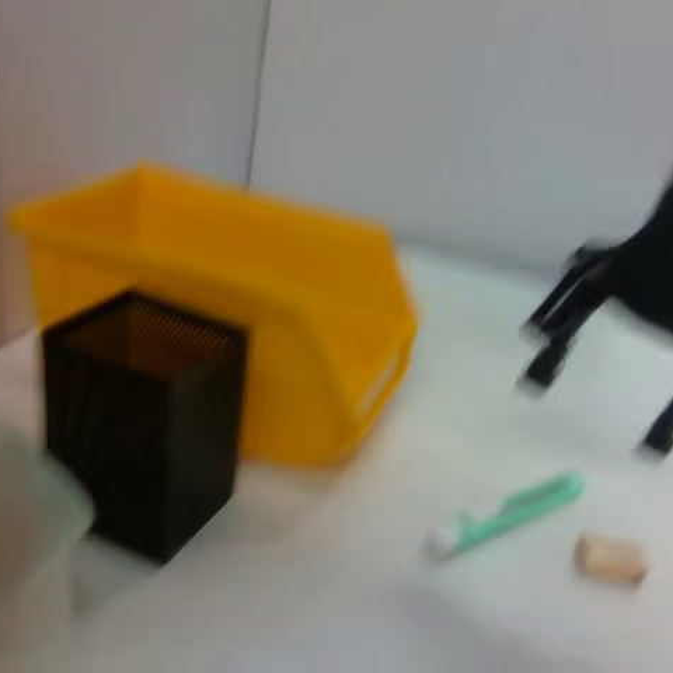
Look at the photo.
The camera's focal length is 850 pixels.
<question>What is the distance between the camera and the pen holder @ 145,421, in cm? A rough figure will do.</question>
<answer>About 37 centimetres from the camera.</answer>
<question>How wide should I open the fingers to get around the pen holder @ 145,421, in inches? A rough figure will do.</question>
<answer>Just about 4 inches.</answer>
